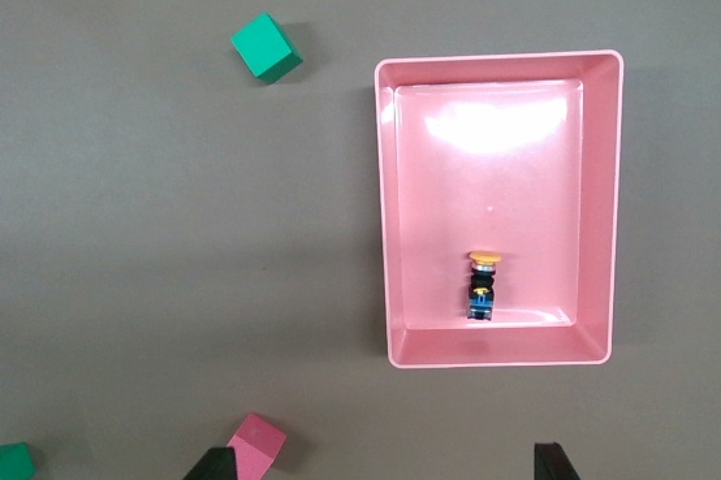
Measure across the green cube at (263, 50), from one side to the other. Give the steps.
True size ≈ 5.3 cm
Opposite edges: (246, 64), (285, 35)
Size in the image = √((285 - 246)² + (64 - 35)²) = 49 px
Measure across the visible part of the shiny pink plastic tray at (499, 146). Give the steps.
True size ≈ 32.6 cm
Opposite edges: (499, 56), (506, 364)
Size in the image = √((506 - 499)² + (364 - 56)²) = 308 px
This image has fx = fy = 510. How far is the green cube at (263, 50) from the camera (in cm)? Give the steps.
Depth = focal length × true size / size in the image = 510 × 5.3 / 49 = 55.2 cm
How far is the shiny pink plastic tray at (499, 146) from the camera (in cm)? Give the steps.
Depth = focal length × true size / size in the image = 510 × 32.6 / 308 = 54.0 cm
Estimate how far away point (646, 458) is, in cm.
67.5
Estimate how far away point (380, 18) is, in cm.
56.9
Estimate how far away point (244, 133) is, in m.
0.602
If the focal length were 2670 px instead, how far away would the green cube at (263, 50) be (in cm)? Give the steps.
Depth = focal length × true size / size in the image = 2670 × 5.3 / 49 = 288.8 cm
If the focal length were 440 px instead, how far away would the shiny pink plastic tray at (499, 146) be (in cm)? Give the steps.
Depth = focal length × true size / size in the image = 440 × 32.6 / 308 = 46.6 cm
